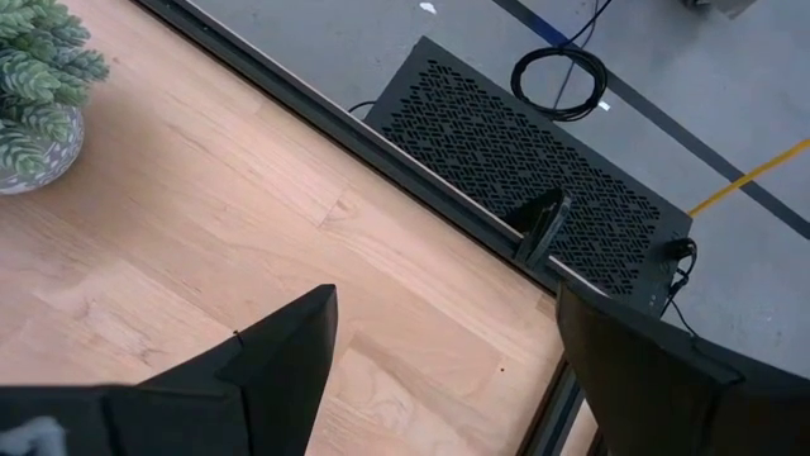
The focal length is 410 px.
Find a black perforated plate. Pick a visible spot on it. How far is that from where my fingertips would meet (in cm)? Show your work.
Where the fingertips would meet: at (449, 301), depth: about 10.9 cm
Black perforated plate: at (446, 114), depth: about 69.8 cm
Forward = object depth - fingertip depth = 69.8 - 10.9 = 58.9 cm
Right of the fingertips: about 5.2 cm
Down from the fingertips: about -21.6 cm
Distance = sqrt(forward^2 + right^2 + down^2) = sqrt(58.9^2 + 5.2^2 + (-21.6)^2) = 63.0 cm
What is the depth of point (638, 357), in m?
0.074
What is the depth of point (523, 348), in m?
0.345
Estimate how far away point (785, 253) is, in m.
1.485
